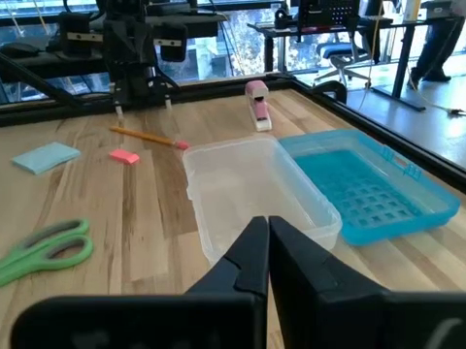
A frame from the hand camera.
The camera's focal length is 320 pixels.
Q: For the scissors, give the up-or-down offset from the gripper's boresight in the wrist image. Use m.
A: 0.127 down
Q: What's the lateral misalignment of the scissors relative to the jaws? Use m.
A: 0.217 left
Q: How far into the scene is the scissors, counting from the camera? Use m.
A: 0.306
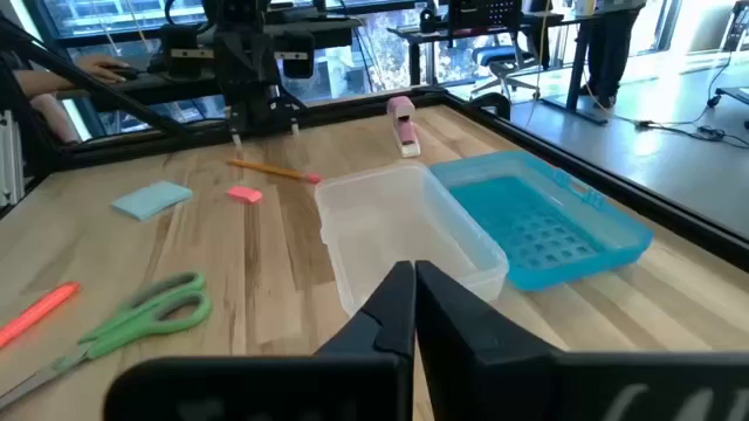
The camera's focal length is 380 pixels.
Q: For the scissors, give the up-or-down offset from the gripper's boresight in the wrist image. Use m.
A: 0.135 down
Q: What's the lateral misalignment of the scissors relative to the jaws? Use m.
A: 0.209 left
Q: How far into the scene is the scissors, counting from the camera? Use m.
A: 0.309
